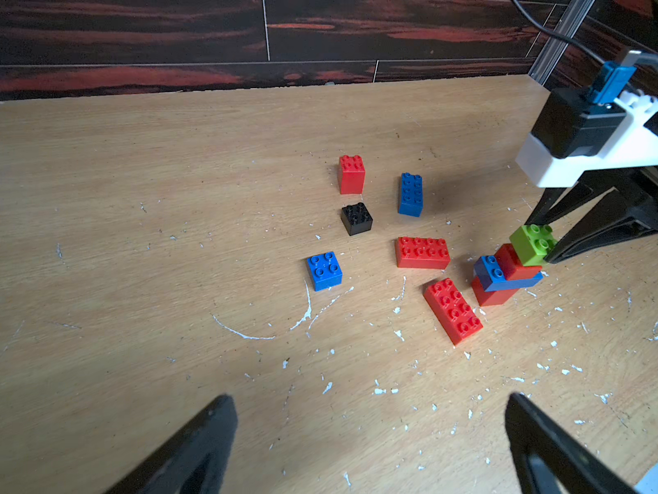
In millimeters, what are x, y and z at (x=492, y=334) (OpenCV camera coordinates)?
(186, 94, 294)

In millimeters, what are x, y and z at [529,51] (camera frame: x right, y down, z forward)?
(528, -482, 669)

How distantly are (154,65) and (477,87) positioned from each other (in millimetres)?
670

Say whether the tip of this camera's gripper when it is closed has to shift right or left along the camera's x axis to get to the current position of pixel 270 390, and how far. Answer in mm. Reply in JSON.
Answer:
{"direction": "left", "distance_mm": 63}

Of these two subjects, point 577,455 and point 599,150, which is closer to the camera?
point 577,455

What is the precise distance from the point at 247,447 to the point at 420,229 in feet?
0.966

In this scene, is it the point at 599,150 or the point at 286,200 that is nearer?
the point at 599,150

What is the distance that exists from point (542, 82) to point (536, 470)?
3.175ft

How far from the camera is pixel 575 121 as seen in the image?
133mm

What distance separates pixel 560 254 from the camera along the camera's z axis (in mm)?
220

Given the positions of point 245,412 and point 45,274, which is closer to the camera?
point 245,412

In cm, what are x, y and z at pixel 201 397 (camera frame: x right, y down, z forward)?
(-10.8, 12.2, 25.3)

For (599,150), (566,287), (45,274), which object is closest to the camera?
(599,150)

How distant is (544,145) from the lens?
15.5cm

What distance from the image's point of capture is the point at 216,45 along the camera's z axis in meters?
0.487

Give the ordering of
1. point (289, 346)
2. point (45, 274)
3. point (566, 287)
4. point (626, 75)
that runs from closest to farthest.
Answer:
point (626, 75) < point (289, 346) < point (45, 274) < point (566, 287)

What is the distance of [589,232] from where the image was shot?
0.633 ft

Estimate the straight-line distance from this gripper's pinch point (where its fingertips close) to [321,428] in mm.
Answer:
177

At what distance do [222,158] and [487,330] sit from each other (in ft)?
1.358

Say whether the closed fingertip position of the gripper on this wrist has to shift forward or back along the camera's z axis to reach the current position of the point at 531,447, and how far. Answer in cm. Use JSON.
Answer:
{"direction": "back", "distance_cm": 2.4}

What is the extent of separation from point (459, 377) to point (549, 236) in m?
0.156

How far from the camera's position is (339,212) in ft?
1.247

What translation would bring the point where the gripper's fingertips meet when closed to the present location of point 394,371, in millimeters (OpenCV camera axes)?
(54, 66, 175)

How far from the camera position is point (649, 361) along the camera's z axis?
0.283 metres

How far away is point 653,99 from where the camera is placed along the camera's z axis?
5.60 inches

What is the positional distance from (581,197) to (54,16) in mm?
672

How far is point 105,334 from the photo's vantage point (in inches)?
11.07
